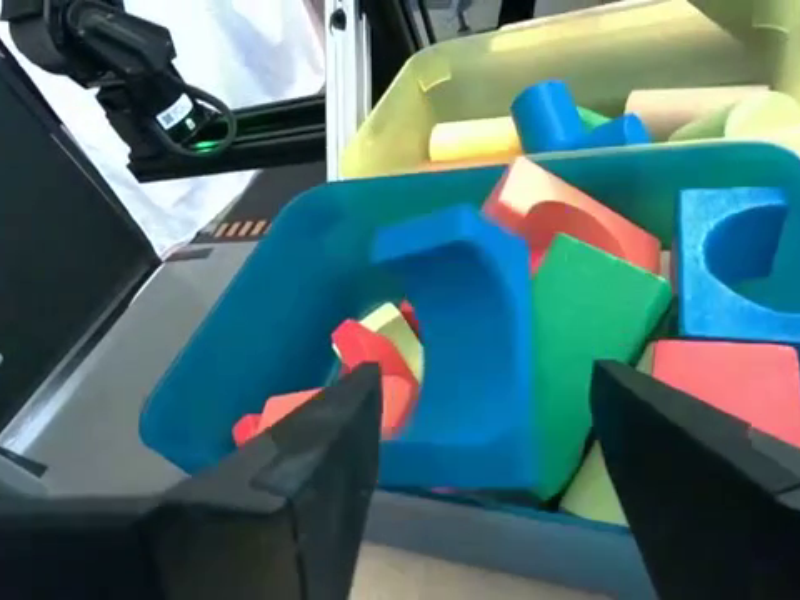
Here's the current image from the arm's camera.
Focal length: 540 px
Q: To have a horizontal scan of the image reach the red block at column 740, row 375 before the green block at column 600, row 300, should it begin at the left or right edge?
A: right
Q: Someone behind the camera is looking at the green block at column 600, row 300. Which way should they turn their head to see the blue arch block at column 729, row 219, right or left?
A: right
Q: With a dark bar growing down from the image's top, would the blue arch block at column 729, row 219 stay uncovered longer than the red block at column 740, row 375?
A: no
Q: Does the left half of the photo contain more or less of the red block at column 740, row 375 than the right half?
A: less
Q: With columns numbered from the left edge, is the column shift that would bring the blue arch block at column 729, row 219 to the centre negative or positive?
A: negative
